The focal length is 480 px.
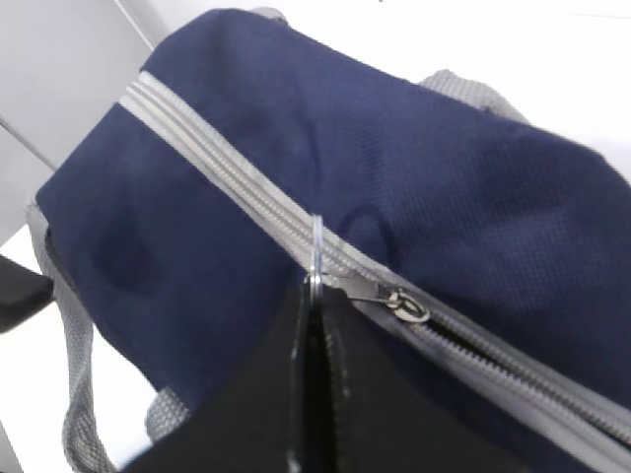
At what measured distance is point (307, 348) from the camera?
94mm

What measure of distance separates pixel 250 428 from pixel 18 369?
20.58 inches

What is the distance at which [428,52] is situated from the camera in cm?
52.2

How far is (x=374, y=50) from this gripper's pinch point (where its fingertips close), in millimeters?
501

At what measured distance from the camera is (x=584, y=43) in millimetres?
439

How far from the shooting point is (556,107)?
1.329 ft

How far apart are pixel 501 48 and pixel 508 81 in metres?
0.052

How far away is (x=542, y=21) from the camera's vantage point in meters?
0.481

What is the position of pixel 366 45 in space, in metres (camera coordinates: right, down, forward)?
(0.058, -0.206, 0.580)

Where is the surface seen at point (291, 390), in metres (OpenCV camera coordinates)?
(-0.004, 0.027, 0.075)

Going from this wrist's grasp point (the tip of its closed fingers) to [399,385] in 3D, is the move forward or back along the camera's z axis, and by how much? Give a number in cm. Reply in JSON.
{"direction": "back", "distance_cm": 4.5}

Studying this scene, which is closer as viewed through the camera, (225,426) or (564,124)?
(225,426)

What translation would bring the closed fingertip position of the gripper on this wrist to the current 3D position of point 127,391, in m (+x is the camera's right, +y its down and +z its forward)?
(-0.158, 0.120, 0.287)

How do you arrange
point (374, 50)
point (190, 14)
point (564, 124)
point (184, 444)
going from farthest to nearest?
1. point (190, 14)
2. point (374, 50)
3. point (564, 124)
4. point (184, 444)

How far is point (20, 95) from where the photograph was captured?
3.436ft

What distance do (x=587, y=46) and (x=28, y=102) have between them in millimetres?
1077

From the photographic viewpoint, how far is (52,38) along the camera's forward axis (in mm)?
1074

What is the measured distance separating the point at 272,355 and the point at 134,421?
360 millimetres

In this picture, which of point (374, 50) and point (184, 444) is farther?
point (374, 50)

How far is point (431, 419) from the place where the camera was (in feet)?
0.221

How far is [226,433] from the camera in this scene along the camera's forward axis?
64mm

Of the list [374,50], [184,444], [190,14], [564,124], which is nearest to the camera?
[184,444]

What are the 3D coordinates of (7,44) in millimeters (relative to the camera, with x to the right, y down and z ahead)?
(-644, -360, 1010)

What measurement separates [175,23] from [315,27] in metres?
0.593

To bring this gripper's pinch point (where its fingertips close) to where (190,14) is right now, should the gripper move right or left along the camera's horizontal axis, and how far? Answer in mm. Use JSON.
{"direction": "left", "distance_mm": 271}

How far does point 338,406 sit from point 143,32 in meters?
1.351

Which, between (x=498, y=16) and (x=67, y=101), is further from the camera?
(x=67, y=101)
